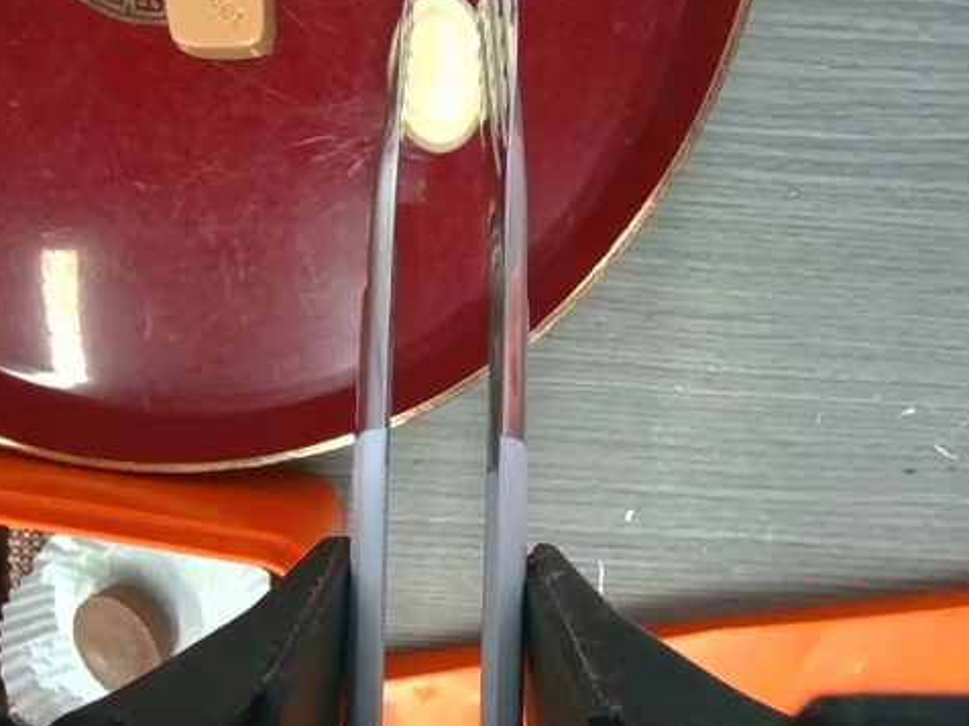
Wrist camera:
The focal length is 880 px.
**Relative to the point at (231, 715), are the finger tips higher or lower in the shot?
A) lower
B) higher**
B

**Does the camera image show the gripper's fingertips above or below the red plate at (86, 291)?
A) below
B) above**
A

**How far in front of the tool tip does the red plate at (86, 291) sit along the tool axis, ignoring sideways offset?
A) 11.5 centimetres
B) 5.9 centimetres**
A

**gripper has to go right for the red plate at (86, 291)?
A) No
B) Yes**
A

